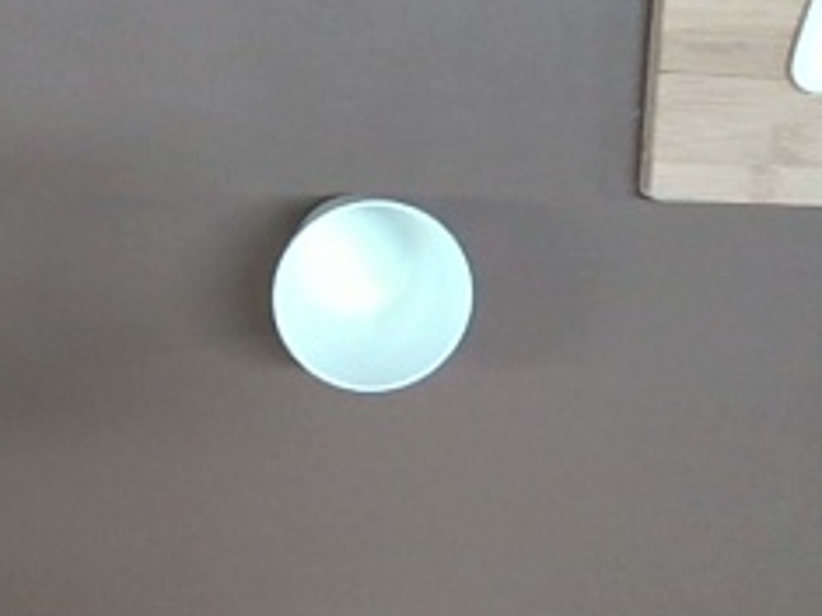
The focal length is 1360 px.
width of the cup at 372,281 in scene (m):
0.08
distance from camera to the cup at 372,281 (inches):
22
